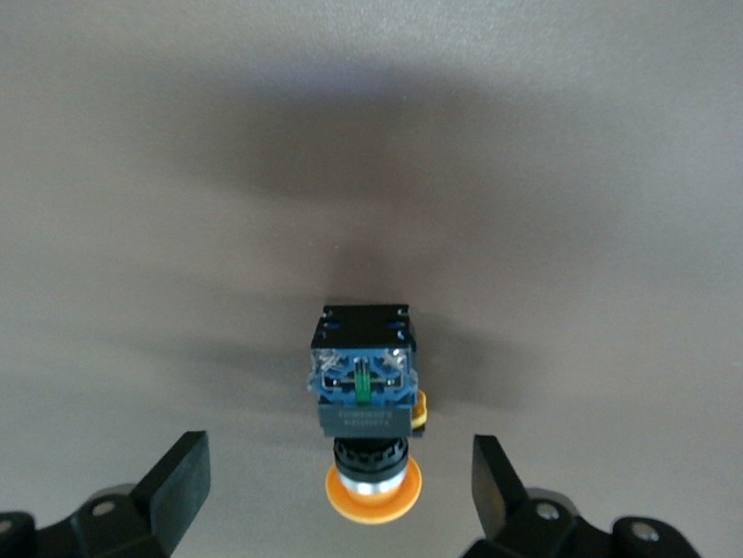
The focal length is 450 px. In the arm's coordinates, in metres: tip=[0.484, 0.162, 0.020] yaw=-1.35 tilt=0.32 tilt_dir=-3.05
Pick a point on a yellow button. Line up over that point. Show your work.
Yellow button: at (363, 406)
Going straight down, the gripper lands at: (345, 440)
Offset right in the picture ≈ 0.008 m
Offset up in the picture ≈ 0.020 m
Picture right, in the arm's axes = (cos(yaw), sin(yaw)) = (cos(-1.35), sin(-1.35)) = (0.219, -0.976)
Picture up, in the arm's axes = (-sin(yaw), cos(yaw)) = (0.976, 0.219)
Move = offset right × picture right + offset up × picture up = 0.008 × (0.219, -0.976) + 0.020 × (0.976, 0.219) = (0.021, -0.003) m
New position = tip + move = (0.484, 0.162) + (0.021, -0.003) = (0.505, 0.159) m
Length of the move = √(0.021² + (-0.003)²) = 0.021 m
Lined up already (within 0.02 m)? 0.021 ≥ 0.02, so no
